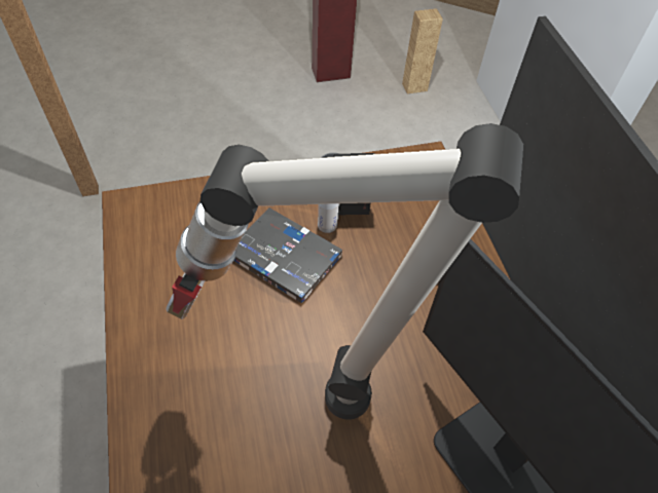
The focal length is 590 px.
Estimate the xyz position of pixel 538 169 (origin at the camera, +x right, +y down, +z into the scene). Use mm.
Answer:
(526, -192, 1489)

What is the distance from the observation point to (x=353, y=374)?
1.026m

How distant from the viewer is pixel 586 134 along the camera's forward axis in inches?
50.17

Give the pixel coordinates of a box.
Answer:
[286,254]

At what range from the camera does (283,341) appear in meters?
1.249

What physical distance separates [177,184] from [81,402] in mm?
915

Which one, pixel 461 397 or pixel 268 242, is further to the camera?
pixel 268 242

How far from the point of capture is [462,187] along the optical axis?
58.9 cm

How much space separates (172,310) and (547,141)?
97.5 centimetres

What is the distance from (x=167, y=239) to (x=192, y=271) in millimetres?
570

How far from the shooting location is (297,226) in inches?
55.09

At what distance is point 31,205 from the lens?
2424mm

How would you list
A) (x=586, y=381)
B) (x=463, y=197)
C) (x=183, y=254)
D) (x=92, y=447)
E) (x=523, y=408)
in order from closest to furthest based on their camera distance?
1. (x=463, y=197)
2. (x=586, y=381)
3. (x=183, y=254)
4. (x=523, y=408)
5. (x=92, y=447)

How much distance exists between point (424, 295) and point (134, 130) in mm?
2247

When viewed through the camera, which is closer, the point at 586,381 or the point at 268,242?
the point at 586,381

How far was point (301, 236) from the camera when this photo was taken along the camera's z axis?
138.2 cm

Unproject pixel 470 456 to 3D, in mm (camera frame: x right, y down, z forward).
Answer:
(265, 395, 1112)

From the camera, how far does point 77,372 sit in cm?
200.8
